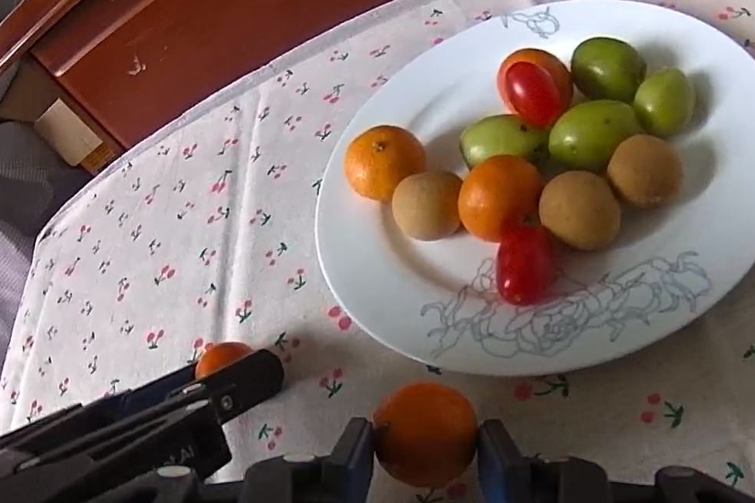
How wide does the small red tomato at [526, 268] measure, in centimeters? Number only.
2.0
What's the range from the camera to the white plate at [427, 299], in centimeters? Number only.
21.1
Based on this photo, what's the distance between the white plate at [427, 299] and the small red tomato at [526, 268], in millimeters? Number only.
41
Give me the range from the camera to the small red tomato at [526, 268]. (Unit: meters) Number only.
0.187
